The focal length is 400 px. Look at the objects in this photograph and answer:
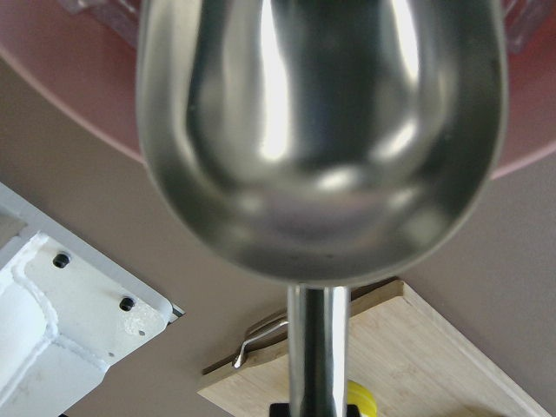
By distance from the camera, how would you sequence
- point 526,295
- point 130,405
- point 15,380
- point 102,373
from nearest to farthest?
point 526,295 < point 15,380 < point 102,373 < point 130,405

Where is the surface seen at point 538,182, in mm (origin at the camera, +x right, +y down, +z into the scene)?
(140, -14, 216)

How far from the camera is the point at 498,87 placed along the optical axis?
108mm

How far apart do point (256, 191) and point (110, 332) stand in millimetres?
303

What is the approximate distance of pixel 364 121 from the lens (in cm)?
11.1

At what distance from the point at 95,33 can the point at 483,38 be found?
126 mm

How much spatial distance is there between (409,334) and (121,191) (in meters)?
0.23

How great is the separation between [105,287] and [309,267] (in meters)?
0.26

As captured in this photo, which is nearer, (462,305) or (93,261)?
(462,305)

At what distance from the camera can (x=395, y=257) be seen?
0.362 ft

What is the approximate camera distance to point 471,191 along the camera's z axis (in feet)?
0.36

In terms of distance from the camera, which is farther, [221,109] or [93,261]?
[93,261]

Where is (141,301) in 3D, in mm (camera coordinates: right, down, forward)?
(-109, 74, 318)

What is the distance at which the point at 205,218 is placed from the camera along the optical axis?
110 mm

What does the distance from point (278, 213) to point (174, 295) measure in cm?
24.7

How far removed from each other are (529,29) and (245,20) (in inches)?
3.94

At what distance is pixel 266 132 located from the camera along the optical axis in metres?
0.11

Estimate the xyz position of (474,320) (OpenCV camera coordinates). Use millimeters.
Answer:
(139, 80, 286)

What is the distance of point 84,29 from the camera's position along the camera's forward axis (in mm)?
139

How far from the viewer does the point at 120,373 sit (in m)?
0.42

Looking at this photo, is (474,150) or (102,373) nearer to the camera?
(474,150)

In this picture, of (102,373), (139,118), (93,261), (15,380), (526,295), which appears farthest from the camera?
(102,373)

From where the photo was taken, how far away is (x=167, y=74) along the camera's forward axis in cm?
10.7
